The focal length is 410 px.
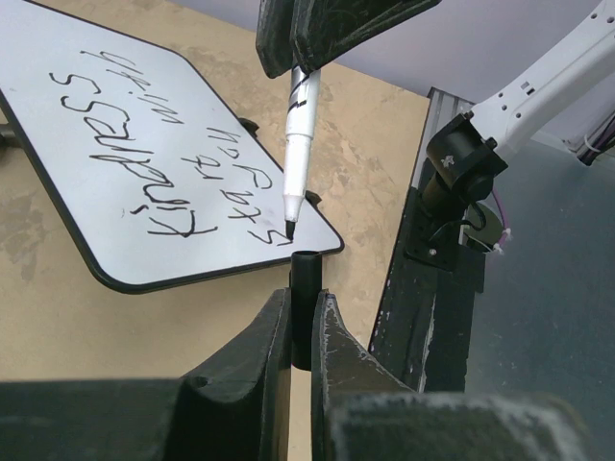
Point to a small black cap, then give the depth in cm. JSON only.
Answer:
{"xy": [304, 274], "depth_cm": 14.3}

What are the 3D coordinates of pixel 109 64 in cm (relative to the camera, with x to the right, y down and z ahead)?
(-22.8, -19.0, 48.4)

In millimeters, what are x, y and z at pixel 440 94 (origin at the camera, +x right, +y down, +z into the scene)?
(252, -257, 768)

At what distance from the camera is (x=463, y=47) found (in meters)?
0.70

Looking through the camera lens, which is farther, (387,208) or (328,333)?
(387,208)

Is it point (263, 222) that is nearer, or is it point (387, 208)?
point (263, 222)

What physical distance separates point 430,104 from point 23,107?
62.9 centimetres

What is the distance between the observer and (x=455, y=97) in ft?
2.54

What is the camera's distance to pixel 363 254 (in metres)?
0.54

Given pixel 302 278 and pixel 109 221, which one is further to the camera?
pixel 109 221

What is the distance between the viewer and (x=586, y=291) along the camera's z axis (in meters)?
0.56

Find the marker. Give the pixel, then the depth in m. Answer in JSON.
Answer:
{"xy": [300, 145], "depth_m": 0.140}

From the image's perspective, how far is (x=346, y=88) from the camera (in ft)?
2.40

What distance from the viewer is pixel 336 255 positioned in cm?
52.8

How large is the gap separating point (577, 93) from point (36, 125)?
509 millimetres

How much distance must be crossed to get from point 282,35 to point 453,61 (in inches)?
27.05

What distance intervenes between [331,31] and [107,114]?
339mm

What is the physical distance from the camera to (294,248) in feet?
1.39

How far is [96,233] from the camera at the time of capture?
0.949 ft
